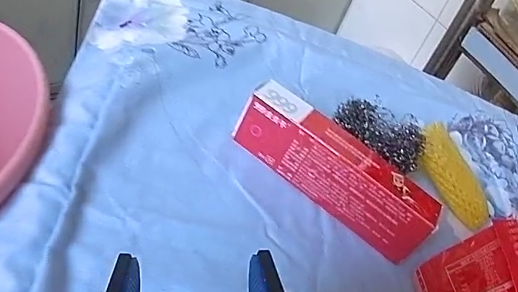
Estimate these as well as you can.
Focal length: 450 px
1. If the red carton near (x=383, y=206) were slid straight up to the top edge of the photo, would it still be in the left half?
No
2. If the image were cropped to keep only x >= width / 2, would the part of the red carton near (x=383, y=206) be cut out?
No
